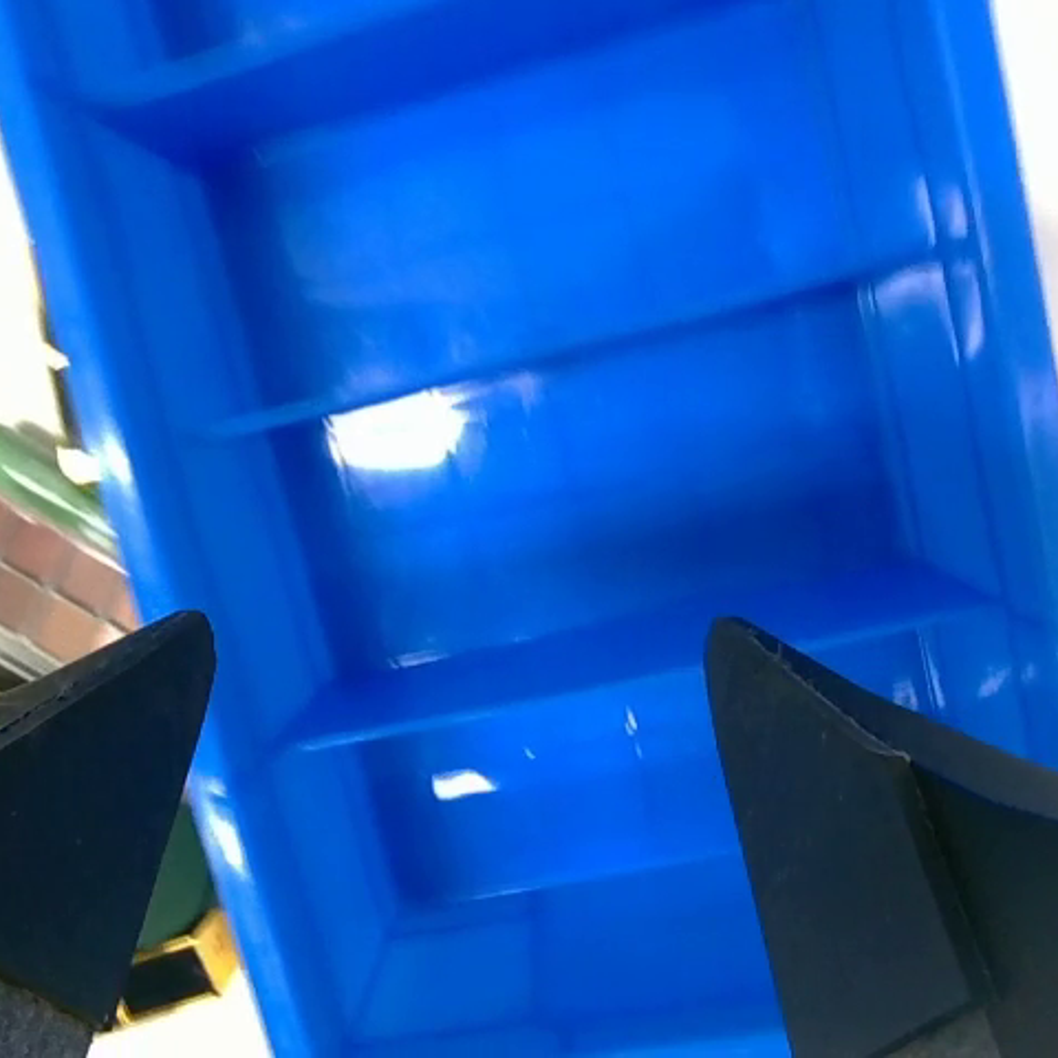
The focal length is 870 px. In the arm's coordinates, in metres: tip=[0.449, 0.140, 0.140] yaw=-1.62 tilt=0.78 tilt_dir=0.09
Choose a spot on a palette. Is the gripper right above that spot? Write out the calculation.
Palette: at (31, 589)
Going straight down, the gripper lands at: (525, 547)
Gap right in the picture ≈ -0.163 m
Gap up in the picture ≈ -0.016 m
Picture right, in the arm's axes = (cos(yaw), sin(yaw)) = (cos(-1.62), sin(-1.62)) = (-0.049, -0.999)
Picture up, in the arm's axes = (-sin(yaw), cos(yaw)) = (0.999, -0.049)
Move = gap right * picture right + gap up * picture up = -0.163 * (-0.049, -0.999) + (-0.016) * (0.999, -0.049) = (-0.008, 0.164) m
Target = tip + move = (0.449, 0.140) + (-0.008, 0.164) = (0.441, 0.304) m
Length of the move = sqrt((-0.008)^2 + 0.164^2) = 0.164 m
Lined up (within 0.02 m)? 0.164 >= 0.02, so no
